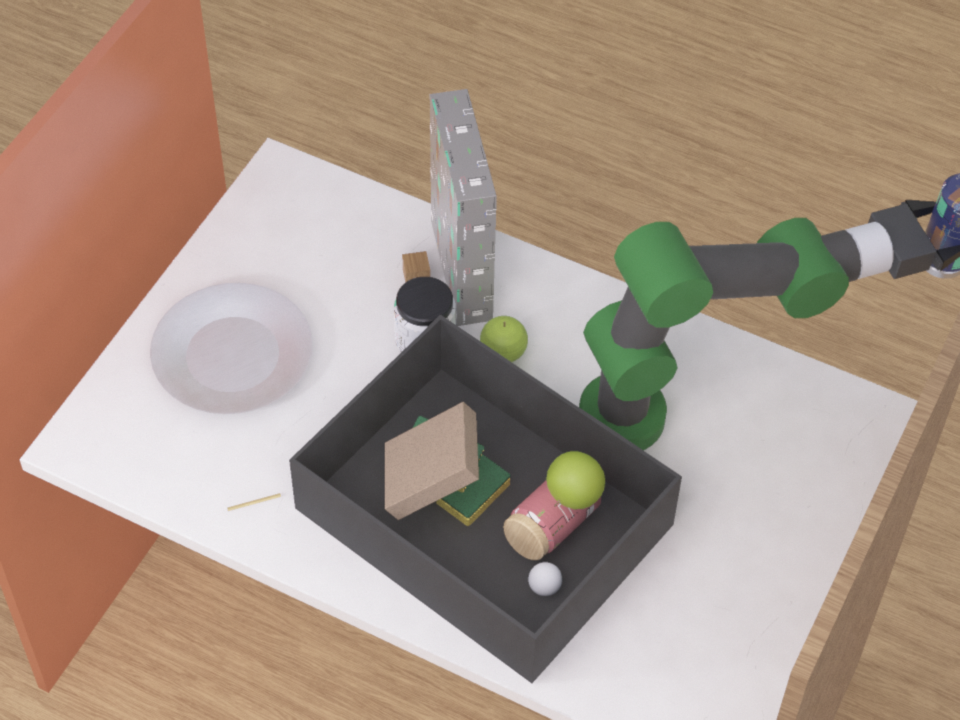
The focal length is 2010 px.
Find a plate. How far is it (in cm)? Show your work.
Position in the image: (231, 348)
Edges: (150, 348), (312, 348)
Size in the image = 312 − 150 = 162 px
True size ≈ 22.4 cm
Depth = focal length × true size ÷ size in the image = 2010 × 22.4 ÷ 162 = 277.9 cm
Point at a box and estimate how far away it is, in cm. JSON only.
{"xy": [462, 205], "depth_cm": 261.6}
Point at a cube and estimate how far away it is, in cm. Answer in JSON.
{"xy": [415, 265], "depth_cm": 284.8}
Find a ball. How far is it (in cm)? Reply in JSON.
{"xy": [545, 579], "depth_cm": 254.8}
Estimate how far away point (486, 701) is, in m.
3.35
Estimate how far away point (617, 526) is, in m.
2.64
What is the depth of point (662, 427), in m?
2.71
